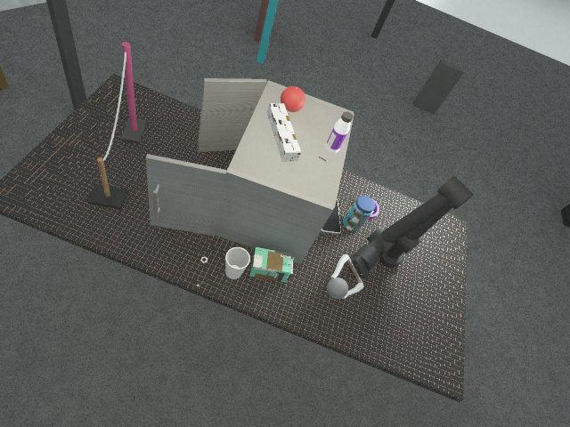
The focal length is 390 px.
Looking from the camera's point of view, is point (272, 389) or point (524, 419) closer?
point (272, 389)

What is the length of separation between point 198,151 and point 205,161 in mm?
50

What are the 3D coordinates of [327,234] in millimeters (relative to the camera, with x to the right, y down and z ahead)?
(152, 75, 1403)

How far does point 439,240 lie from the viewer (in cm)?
151.7

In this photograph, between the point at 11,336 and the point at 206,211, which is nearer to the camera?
the point at 206,211

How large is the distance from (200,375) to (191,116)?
1204 mm

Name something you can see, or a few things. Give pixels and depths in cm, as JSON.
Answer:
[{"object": "cup", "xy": [236, 261], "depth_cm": 122.6}, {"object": "bottle", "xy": [338, 132], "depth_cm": 110.2}, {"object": "box", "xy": [283, 132], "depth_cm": 110.6}, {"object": "ball", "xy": [337, 288], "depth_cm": 115.2}]

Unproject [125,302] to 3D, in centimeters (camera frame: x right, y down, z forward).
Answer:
(-80.5, 44.6, 196.7)

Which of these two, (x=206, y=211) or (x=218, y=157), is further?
(x=218, y=157)

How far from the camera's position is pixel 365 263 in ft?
4.039

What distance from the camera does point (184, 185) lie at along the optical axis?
1.075 metres

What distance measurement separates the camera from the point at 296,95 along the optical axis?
1168mm

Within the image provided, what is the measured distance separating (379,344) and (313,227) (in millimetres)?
436

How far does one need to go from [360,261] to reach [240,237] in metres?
0.391

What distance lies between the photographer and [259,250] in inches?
47.92

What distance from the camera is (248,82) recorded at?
1.259m

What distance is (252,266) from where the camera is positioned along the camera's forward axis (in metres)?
1.198

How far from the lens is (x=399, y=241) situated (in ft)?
4.222
